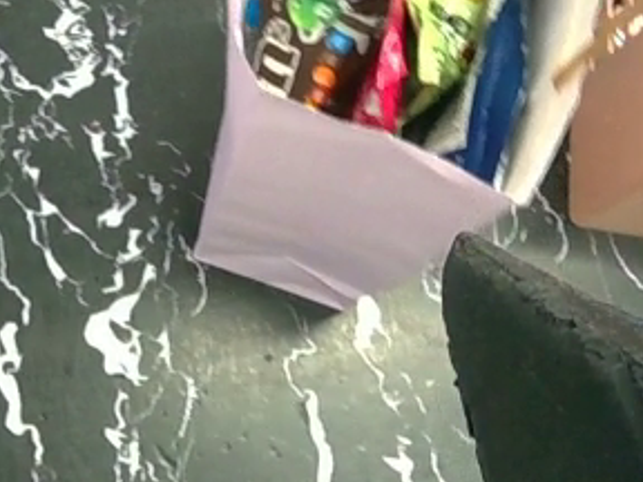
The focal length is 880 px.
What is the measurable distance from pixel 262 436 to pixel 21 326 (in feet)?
0.419

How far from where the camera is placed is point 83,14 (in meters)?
0.462

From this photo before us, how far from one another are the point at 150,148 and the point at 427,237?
19.4 cm

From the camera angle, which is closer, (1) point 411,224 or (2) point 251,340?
(1) point 411,224

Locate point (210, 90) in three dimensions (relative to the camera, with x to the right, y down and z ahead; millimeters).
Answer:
(-59, -81, 465)

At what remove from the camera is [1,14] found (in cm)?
45.4

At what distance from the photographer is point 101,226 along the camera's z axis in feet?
1.436

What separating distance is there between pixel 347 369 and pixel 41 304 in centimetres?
15.3

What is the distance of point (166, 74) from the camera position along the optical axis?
0.463 metres

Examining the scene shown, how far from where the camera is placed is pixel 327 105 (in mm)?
343

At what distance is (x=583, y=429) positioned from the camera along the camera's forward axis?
104mm

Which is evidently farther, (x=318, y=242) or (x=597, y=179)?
(x=597, y=179)

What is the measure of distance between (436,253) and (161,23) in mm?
231

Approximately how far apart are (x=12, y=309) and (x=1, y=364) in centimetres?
2.7

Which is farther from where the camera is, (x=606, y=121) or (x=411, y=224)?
(x=606, y=121)

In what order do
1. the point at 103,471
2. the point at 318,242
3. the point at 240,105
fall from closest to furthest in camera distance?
the point at 240,105, the point at 318,242, the point at 103,471

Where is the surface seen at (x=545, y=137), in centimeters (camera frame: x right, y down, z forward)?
(6.6, -3.1, 27.0)

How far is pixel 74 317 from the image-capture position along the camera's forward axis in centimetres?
42.5

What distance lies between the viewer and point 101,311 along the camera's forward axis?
42.8 cm

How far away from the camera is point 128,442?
41.7 cm

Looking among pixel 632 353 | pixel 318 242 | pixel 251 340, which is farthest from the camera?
pixel 251 340

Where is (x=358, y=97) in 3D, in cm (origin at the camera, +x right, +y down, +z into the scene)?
(1.4, -5.6, 34.4)

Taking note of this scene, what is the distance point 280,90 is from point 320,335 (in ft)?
0.475
